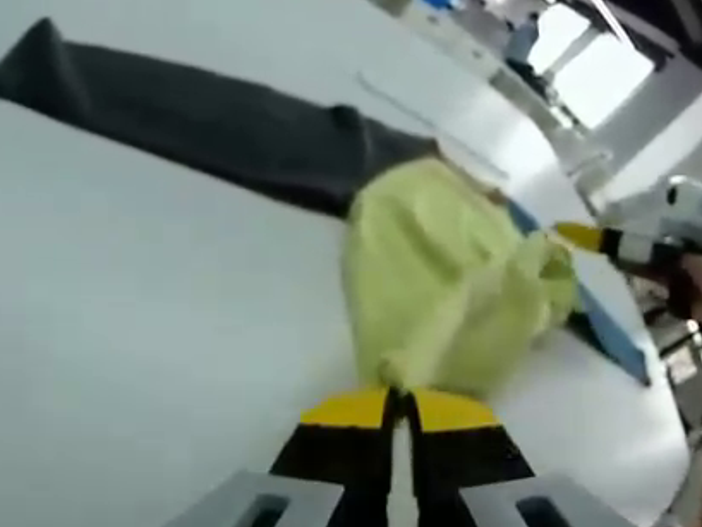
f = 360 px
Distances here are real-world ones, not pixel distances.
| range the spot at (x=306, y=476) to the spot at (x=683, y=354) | 2.601 metres |
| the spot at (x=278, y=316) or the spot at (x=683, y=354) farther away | the spot at (x=683, y=354) |
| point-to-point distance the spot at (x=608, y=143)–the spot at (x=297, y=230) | 4.592 metres |
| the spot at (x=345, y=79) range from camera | 0.398 metres |
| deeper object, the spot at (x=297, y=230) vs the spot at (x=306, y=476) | the spot at (x=297, y=230) |
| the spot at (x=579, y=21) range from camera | 4.008 metres |
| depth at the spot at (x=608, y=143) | 3.363 metres |
